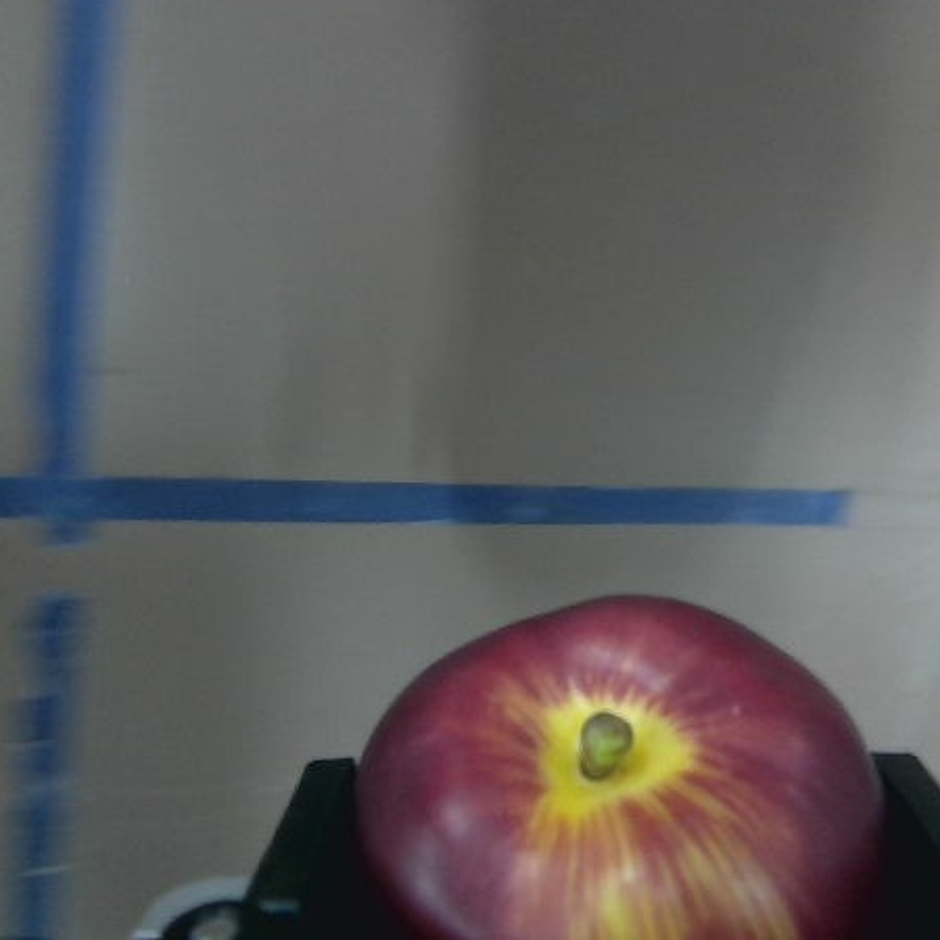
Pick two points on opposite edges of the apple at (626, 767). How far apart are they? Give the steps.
Actual size: about 7.5 cm
Endpoints: (360, 767), (874, 767)
Apparent size = 874 - 360 = 514 px
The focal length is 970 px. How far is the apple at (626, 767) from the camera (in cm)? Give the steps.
Distance from the camera = focal length * actual size / apparent size = 970 * 7.5 / 514 = 14.2 cm
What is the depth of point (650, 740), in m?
0.14
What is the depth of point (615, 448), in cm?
23.8
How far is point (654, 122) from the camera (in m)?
0.22
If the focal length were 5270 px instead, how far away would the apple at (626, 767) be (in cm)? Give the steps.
Distance from the camera = focal length * actual size / apparent size = 5270 * 7.5 / 514 = 76.9 cm
